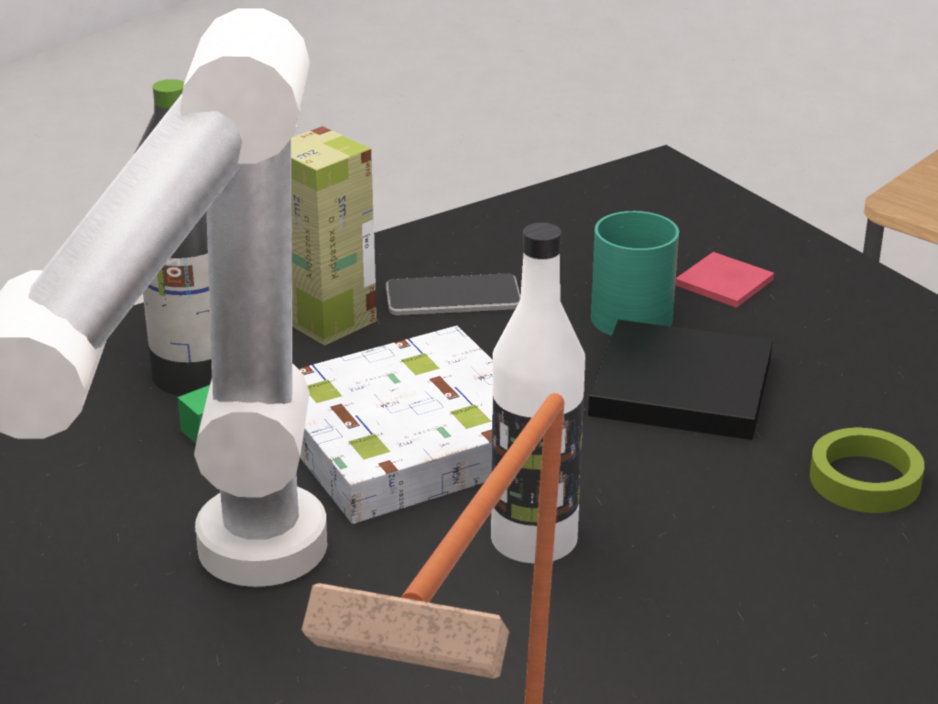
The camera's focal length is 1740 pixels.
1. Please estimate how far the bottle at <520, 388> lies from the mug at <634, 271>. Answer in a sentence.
The direct distance between the bottle at <520, 388> and the mug at <634, 271> works out to 1.3 ft.
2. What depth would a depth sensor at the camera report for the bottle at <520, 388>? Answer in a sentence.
The depth of the bottle at <520, 388> is 4.6 ft.
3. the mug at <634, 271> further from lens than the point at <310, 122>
No.
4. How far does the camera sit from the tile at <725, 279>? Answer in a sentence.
From the viewpoint of this photo, the tile at <725, 279> is 6.3 ft away.
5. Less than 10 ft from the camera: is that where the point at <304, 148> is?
Yes.
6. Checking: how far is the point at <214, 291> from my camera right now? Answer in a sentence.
Looking through the camera, the point at <214, 291> is about 4.5 ft away.
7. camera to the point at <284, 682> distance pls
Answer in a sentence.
Relative to the camera, the point at <284, 682> sits at a depth of 4.5 ft.
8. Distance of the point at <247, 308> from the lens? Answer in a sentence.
Looking through the camera, the point at <247, 308> is about 4.4 ft away.
